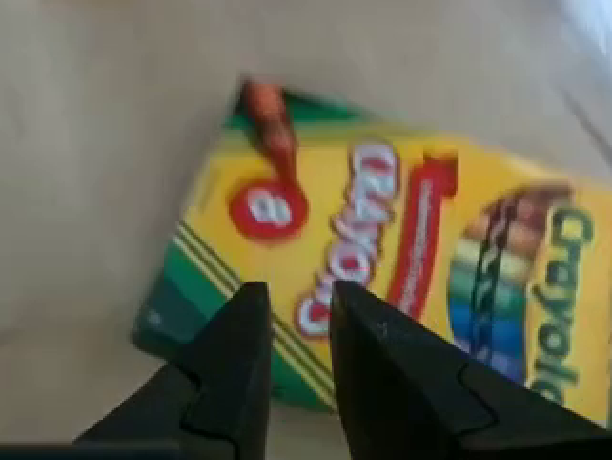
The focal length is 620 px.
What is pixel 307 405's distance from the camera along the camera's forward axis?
0.409ft

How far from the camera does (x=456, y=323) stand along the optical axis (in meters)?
0.132

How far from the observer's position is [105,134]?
15.4 centimetres

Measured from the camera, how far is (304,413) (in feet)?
0.425

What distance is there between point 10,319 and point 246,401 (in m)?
0.086

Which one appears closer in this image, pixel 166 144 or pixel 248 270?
pixel 248 270

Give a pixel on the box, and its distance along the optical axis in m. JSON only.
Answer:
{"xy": [408, 279], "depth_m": 0.135}

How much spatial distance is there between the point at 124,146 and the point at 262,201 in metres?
0.041

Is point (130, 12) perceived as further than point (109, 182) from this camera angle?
Yes

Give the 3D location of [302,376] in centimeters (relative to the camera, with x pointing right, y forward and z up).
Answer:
(-0.1, 12.4, -2.9)

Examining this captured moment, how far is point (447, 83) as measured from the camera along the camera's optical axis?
174 millimetres

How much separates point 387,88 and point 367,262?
0.192 ft

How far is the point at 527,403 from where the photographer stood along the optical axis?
69 millimetres

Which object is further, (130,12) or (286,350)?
(130,12)

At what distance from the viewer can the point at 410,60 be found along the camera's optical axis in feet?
0.580

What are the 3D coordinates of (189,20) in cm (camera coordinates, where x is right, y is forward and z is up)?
(-3.4, 17.4, 6.0)

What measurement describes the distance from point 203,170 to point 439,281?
58mm

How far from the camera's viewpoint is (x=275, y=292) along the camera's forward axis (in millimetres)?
130
